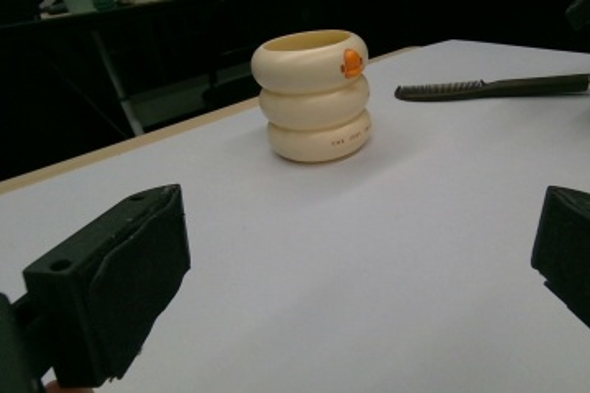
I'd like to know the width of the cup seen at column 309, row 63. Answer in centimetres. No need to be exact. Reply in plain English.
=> The cup seen at column 309, row 63 is approximately 10 cm in width.
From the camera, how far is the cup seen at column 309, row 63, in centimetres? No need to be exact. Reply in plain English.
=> Seen from the camera, the cup seen at column 309, row 63 lies at a depth of 28 cm.
